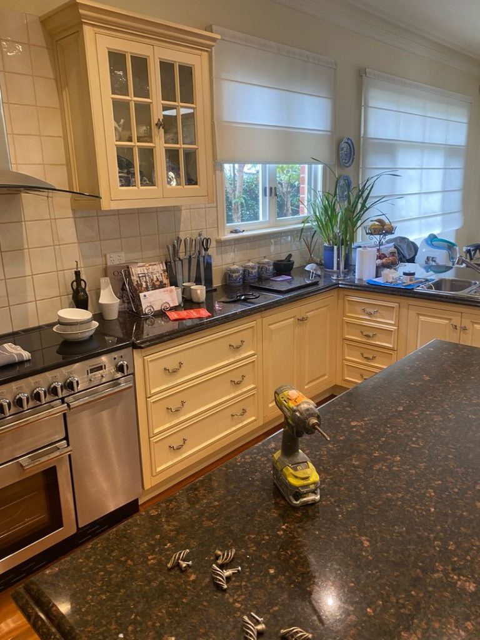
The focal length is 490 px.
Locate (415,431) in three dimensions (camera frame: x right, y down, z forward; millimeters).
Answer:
(474, 301, 1321)

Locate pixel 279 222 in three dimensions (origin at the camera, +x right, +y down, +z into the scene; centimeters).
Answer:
(30, -73, 370)

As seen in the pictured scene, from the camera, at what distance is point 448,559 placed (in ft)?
2.91

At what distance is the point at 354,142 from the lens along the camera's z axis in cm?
411

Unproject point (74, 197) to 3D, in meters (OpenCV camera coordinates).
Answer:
(-0.81, -0.60, 2.41)

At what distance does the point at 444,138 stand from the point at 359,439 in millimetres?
5131

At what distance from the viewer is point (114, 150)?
226 centimetres

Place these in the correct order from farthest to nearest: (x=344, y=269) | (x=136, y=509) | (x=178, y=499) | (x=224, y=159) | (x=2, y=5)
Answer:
(x=344, y=269) → (x=224, y=159) → (x=136, y=509) → (x=2, y=5) → (x=178, y=499)

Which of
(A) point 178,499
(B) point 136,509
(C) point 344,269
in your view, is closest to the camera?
(A) point 178,499

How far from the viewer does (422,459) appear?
119cm

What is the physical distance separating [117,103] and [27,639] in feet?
7.25

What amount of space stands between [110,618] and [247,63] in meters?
3.09

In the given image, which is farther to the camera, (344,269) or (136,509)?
(344,269)

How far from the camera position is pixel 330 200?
3734mm

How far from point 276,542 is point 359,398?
681 mm

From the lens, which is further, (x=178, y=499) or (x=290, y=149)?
(x=290, y=149)

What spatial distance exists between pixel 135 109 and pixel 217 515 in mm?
1971

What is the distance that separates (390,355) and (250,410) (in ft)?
3.42

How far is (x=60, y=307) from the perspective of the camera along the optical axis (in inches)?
97.9

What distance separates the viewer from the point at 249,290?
10.2 ft

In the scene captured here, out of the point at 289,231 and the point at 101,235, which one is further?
the point at 289,231

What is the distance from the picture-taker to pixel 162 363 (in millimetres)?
2311

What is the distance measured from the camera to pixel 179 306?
2.71m
